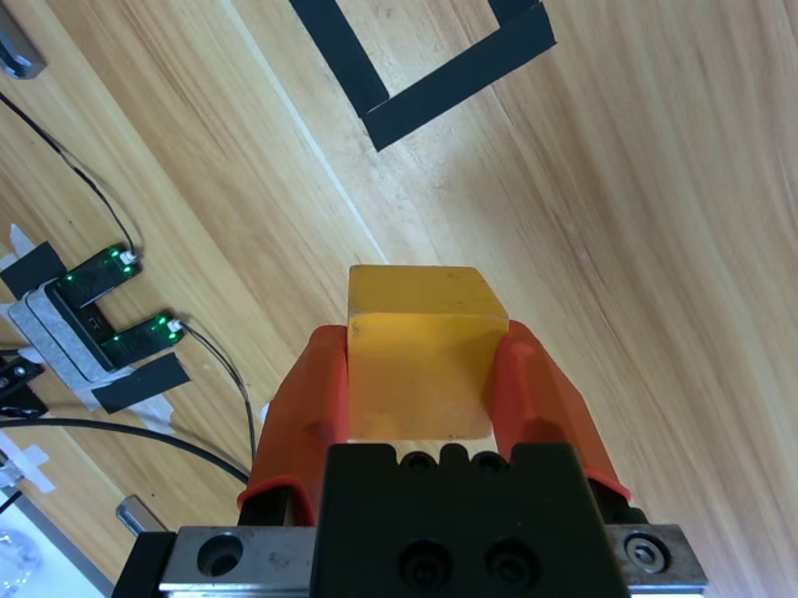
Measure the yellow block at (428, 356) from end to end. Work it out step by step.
Actual size ≈ 5.1 cm
Endpoints: (428, 267), (428, 439)
Apparent size = 439 - 267 = 172 px
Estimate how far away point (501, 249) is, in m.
0.276
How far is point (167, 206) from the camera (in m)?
0.301
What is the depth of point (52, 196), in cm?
31.2
